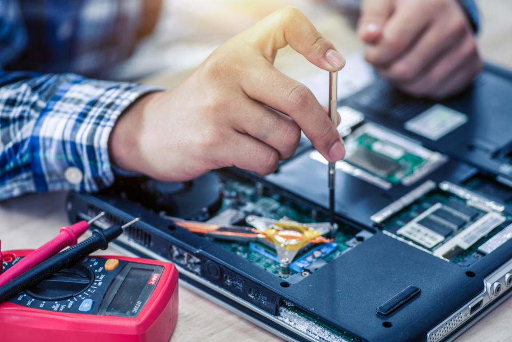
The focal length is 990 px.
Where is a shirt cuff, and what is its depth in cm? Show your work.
Location: (79, 134)
Opposite edges: (44, 190), (111, 81)
Apparent size = sqrt((111 - 44)**2 + (190 - 81)**2) = 128 px
Physical size ~ 8.4 cm
Distance = focal length * physical size / apparent size = 990 * 8.4 / 128 = 65.0 cm
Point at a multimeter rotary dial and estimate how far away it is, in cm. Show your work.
Location: (63, 284)
Opposite edges: (30, 295), (94, 273)
Apparent size = sqrt((94 - 30)**2 + (295 - 273)**2) = 68 px
Physical size ~ 3.6 cm
Distance = focal length * physical size / apparent size = 990 * 3.6 / 68 = 52.4 cm
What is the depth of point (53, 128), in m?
0.65
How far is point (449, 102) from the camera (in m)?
0.74
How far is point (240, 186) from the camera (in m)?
0.65
